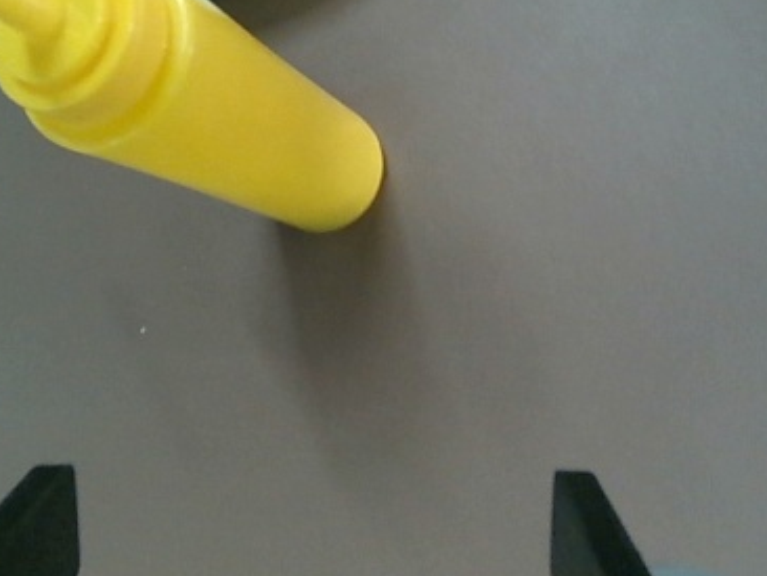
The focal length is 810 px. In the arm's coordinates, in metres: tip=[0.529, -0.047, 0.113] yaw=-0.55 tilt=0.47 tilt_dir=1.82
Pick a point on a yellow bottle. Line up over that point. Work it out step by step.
Yellow bottle: at (126, 65)
Spot straight below the gripper: (462, 438)
Offset right in the image ≈ -0.031 m
Offset up in the image ≈ 0.085 m
Image right, in the arm's axes = (cos(yaw), sin(yaw)) = (cos(-0.55), sin(-0.55)) = (0.853, -0.523)
Image up, in the arm's axes = (-sin(yaw), cos(yaw)) = (0.523, 0.853)
Move = offset right × image right + offset up × image up = -0.031 × (0.853, -0.523) + 0.085 × (0.523, 0.853) = (0.018, 0.089) m
New position = tip + move = (0.529, -0.047) + (0.018, 0.089) = (0.547, 0.042) m
Length of the move = √(0.018² + 0.089²) = 0.091 m
Lined up already (within 0.02 m)? 0.091 ≥ 0.02, so no
